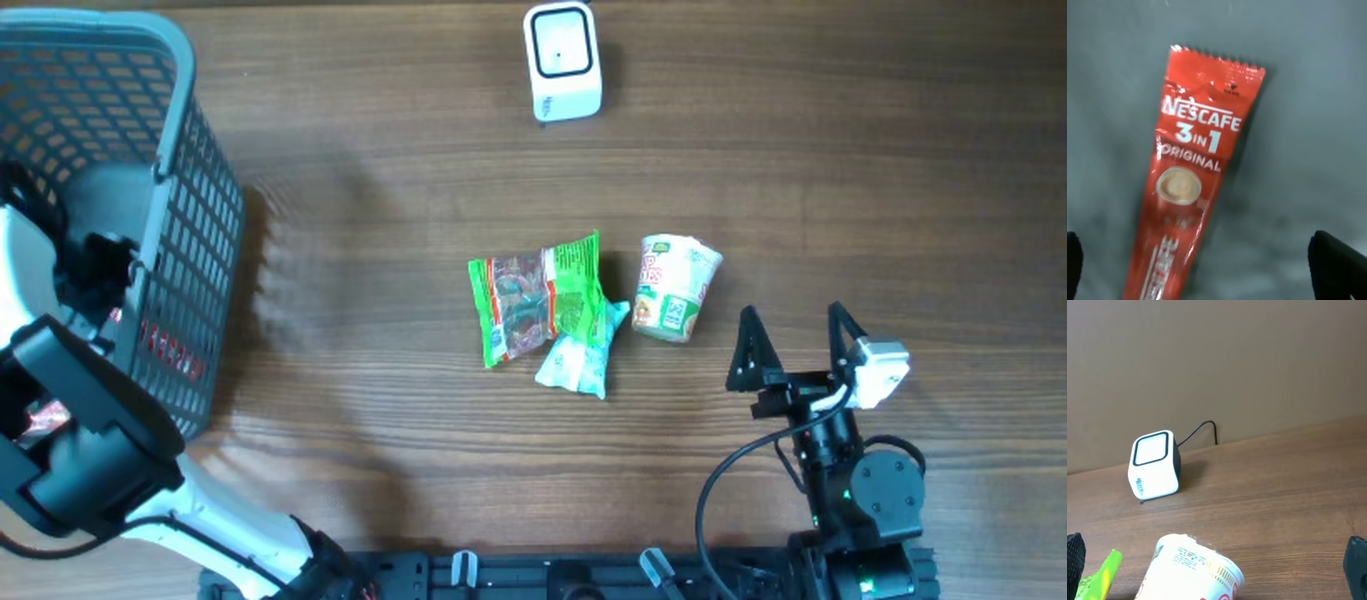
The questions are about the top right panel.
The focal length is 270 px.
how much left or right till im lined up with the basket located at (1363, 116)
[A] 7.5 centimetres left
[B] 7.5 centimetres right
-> [B] 7.5 centimetres right
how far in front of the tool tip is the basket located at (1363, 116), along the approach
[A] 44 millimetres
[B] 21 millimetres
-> [A] 44 millimetres
